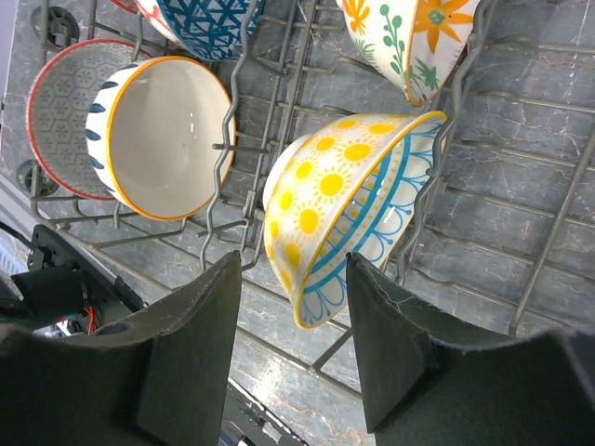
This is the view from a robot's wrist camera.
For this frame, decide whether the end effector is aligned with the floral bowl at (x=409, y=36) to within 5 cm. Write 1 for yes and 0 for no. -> 0
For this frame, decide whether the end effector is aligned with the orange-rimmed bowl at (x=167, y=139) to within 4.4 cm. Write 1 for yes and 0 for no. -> 0
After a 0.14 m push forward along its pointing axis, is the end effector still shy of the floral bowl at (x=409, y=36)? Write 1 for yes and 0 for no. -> 0
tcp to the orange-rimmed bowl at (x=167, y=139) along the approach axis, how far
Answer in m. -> 0.138
